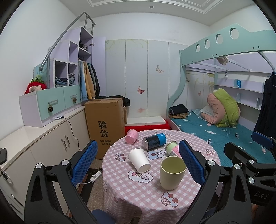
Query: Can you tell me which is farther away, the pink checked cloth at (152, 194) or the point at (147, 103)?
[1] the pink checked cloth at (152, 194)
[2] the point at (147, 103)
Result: [2]
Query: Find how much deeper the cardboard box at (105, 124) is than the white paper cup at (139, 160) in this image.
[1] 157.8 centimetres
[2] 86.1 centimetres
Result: [2]
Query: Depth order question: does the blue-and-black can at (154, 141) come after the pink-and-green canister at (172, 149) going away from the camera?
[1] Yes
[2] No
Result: [1]
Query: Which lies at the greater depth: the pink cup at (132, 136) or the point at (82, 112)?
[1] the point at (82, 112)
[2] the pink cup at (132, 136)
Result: [1]
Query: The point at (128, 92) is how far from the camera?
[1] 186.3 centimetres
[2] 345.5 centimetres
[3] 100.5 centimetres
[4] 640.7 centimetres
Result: [1]
